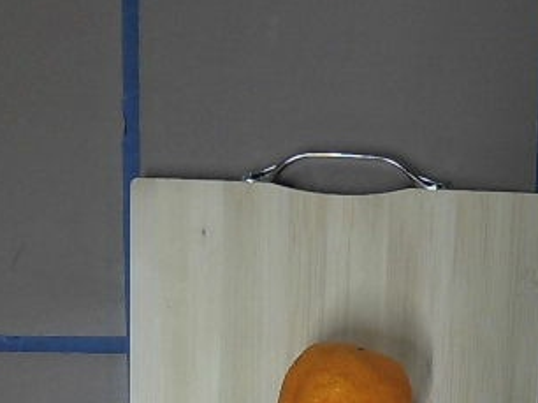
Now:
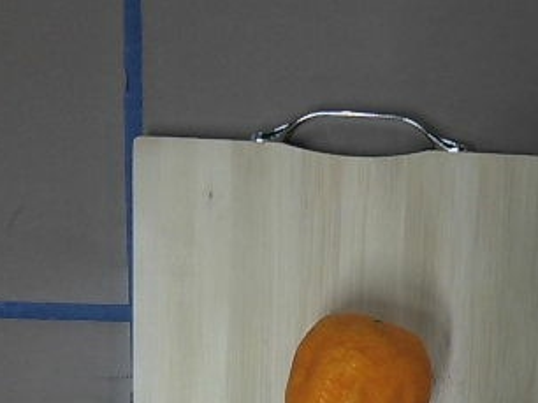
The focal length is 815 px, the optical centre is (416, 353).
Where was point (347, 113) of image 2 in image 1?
[332, 154]
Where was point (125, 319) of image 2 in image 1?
[122, 351]
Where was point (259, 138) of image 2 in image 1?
[249, 178]
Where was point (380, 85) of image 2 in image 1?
[363, 128]
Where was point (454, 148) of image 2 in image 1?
[432, 186]
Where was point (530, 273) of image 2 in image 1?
[505, 302]
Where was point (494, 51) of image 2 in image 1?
[469, 96]
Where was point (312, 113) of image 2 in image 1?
[299, 155]
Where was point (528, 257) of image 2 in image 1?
[504, 288]
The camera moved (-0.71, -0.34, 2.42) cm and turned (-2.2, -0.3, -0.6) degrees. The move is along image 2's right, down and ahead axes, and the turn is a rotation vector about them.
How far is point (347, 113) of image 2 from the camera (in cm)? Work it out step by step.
Match in image 1: (332, 154)
Lens distortion: small
Without the rotation = (332, 154) rotated by (2.2, 0.3, 0.6) degrees = (338, 120)
Parallax in x = 338 − 347 = -9 px, too small to triangulate
Depth by eye ≈ 44.4 cm
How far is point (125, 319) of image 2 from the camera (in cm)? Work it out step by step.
Match in image 1: (122, 351)
Lens distortion: small
Without the rotation = (122, 351) rotated by (2.2, 0.3, 0.6) degrees = (127, 317)
Parallax in x = 127 − 125 = 2 px, too small to triangulate
Depth by eye ≈ 46.7 cm
